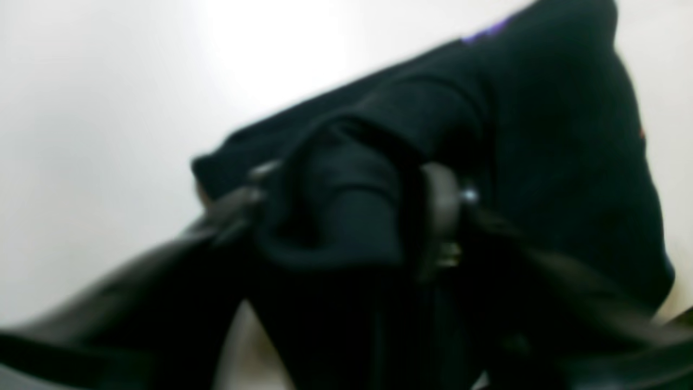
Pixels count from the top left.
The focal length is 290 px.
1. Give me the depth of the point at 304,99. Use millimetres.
156mm
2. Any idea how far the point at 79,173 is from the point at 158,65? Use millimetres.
64mm
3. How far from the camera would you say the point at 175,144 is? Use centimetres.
14.9cm
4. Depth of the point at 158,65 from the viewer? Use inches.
5.8in
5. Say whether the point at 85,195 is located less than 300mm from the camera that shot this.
yes
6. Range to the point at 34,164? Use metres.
0.133m
